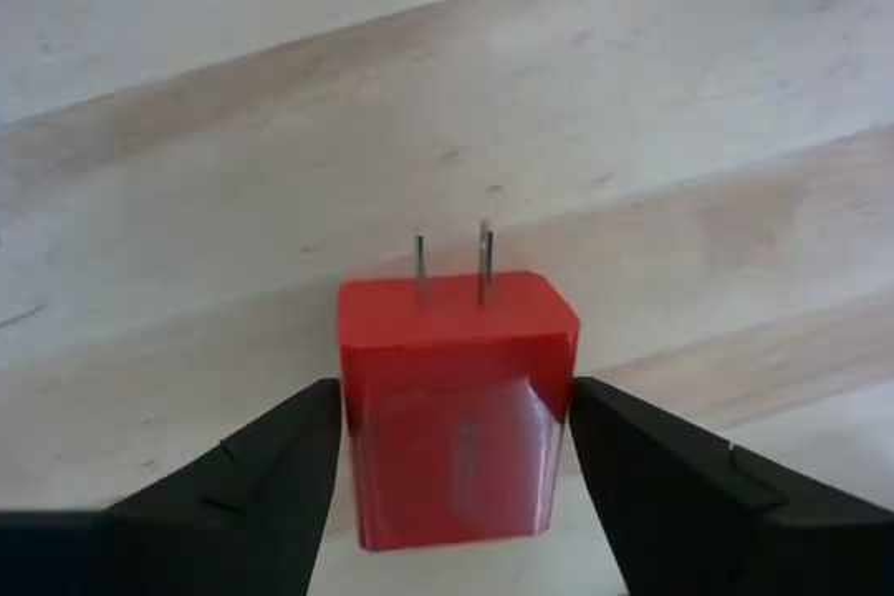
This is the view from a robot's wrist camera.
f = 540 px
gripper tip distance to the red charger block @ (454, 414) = 9mm.
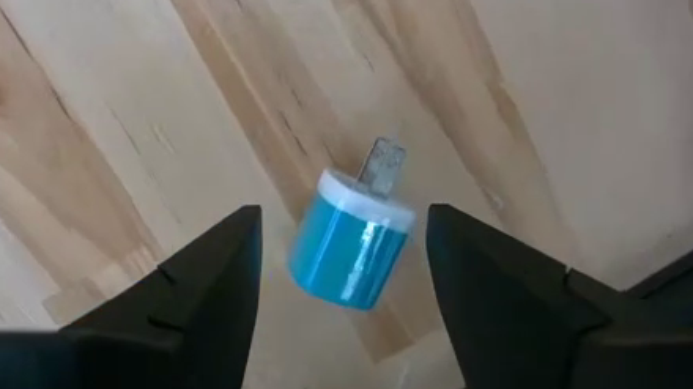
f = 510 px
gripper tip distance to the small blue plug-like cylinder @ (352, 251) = 43mm.
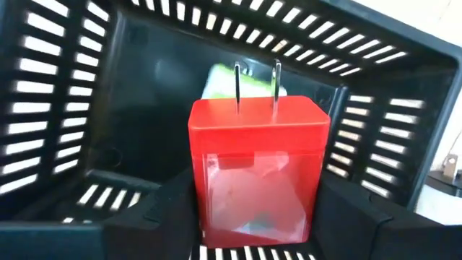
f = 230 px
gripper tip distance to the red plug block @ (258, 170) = 33mm.
